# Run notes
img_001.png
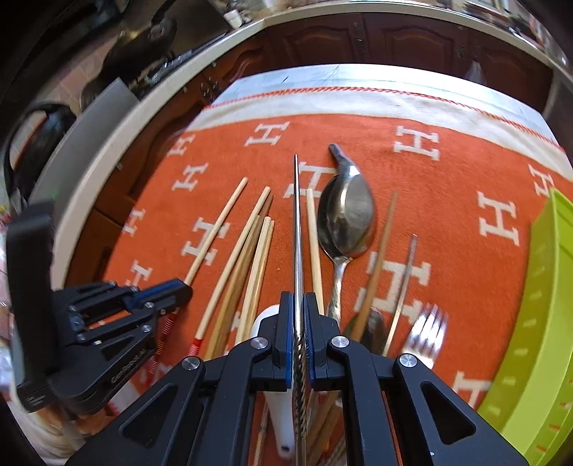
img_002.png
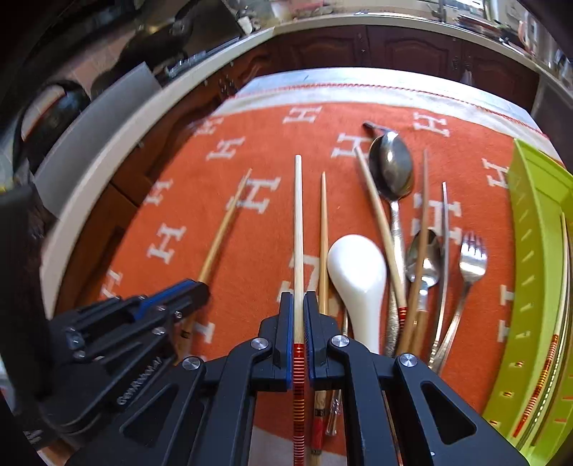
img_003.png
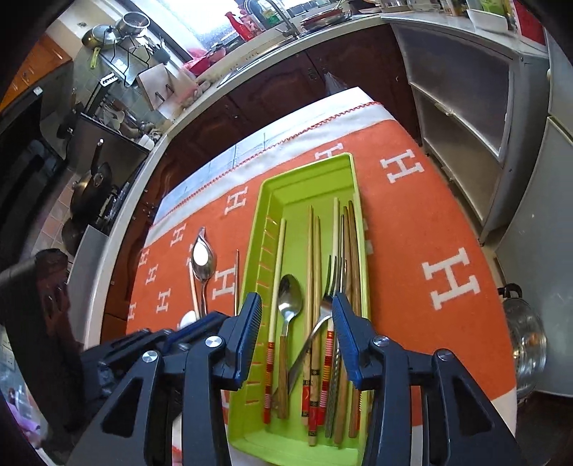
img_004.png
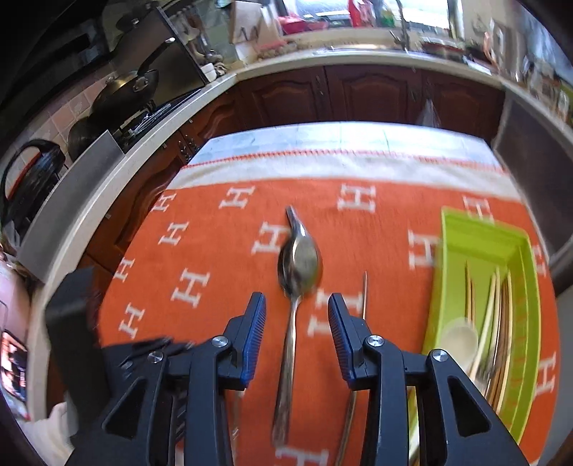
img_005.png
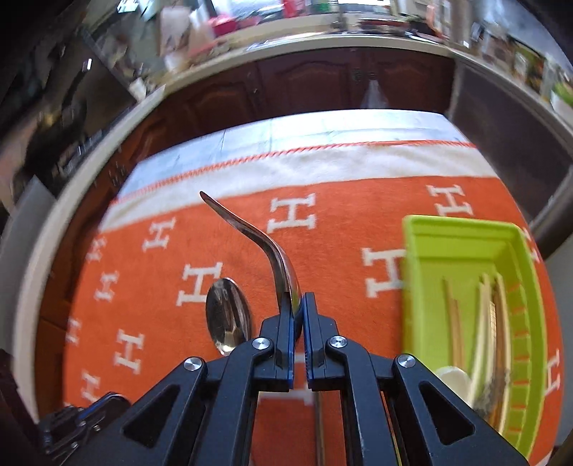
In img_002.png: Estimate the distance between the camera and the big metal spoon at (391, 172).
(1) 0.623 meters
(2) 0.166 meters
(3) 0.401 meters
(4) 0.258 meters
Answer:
(2)
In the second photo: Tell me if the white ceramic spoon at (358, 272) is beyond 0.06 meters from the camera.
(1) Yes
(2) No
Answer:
(1)
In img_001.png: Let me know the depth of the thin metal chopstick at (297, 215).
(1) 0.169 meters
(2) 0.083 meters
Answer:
(1)
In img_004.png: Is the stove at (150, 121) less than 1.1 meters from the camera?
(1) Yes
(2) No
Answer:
(1)
